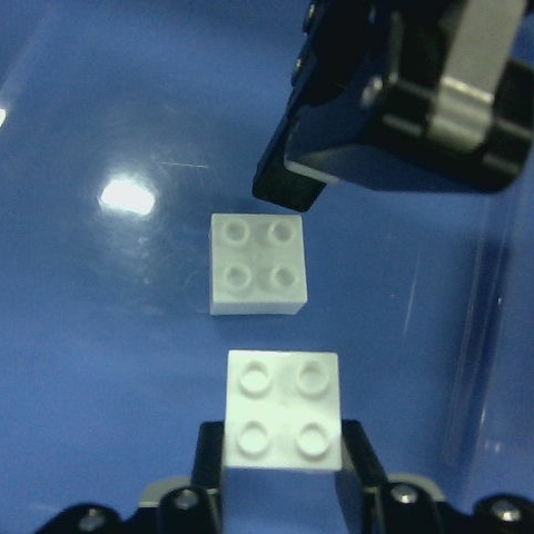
### Would the block at pixel 282,417 make it through a 5.7cm-wide passage?
Yes.

### How far is the block at pixel 282,417 from where the picture was taken? Reply in plain English.
Roughly 14.2cm.

